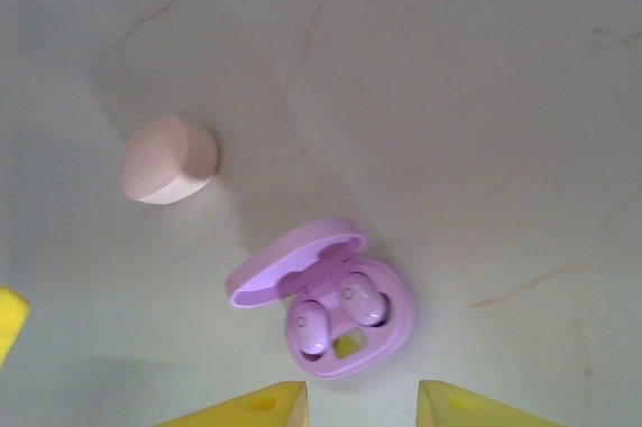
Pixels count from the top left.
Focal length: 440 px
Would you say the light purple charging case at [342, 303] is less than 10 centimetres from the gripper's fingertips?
Yes

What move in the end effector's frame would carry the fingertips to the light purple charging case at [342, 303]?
0.8 centimetres left; 2.4 centimetres down; 7.3 centimetres forward

